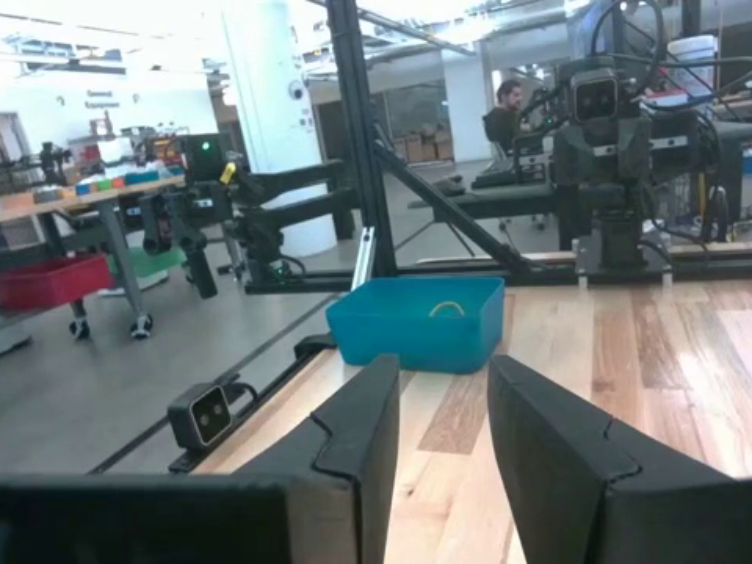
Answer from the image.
Advance the TCP 20 centimeters along its approach direction: would it remain short of the teal-blue bin @ <428, 320>?
Yes
